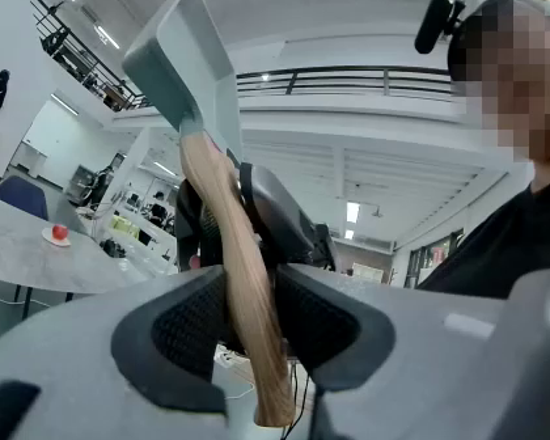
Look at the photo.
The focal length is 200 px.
Measured in 3D, the distance from the spot at pixel (338, 159) to the spot at pixel (284, 38) is 2.69 meters.
Going straight from the spot at pixel (130, 13) to the spot at pixel (363, 198) covers 7.50 meters.
From the viewpoint of this photo, the spot at pixel (338, 159) is 2.06 meters away.
The segment joining the spot at pixel (80, 94) and the spot at pixel (405, 187) has a length of 6.40 meters.
